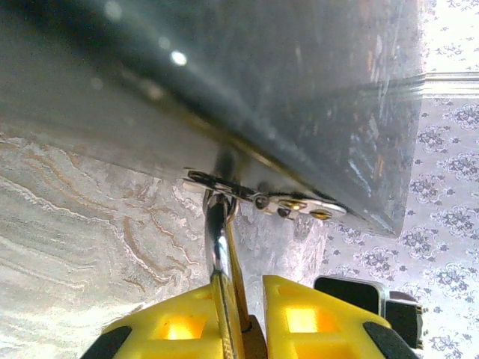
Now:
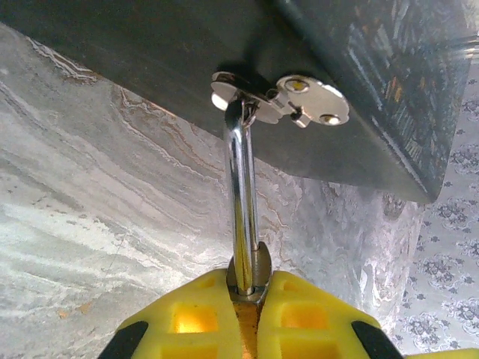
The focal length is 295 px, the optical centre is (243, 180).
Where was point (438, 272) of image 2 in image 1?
hidden
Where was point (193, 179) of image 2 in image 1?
[73, 223]
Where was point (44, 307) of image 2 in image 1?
out of view
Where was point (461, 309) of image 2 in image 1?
hidden
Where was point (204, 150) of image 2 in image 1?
[90, 187]
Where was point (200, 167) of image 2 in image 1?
[84, 208]
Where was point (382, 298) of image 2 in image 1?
hidden
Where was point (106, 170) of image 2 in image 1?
out of view
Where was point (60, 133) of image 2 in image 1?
out of view
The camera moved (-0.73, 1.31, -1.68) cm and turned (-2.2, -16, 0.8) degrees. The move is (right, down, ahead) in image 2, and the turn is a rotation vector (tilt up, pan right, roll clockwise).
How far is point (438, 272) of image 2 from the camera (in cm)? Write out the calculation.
Match in image 1: hidden, so can't triangulate
Depth by eye ~ 55.3 cm
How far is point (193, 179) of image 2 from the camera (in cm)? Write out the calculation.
Match in image 1: (73, 223)
Lens distortion: small
Corrected for the turn = (73, 223) rotated by (2.2, 16, -0.8) degrees = (171, 209)
Disparity in y = 209 - 179 = 30 px
Pixels from centre = 209 - 180 = 29 px
Depth = (focal length * move down - pixels from centre * move ahead) / disparity = (295 * 1.31 - 29 * (-1.68)) / 30 = (386.45 - (-48.72)) / 30 = 435.17 / 30 = 14.5 cm
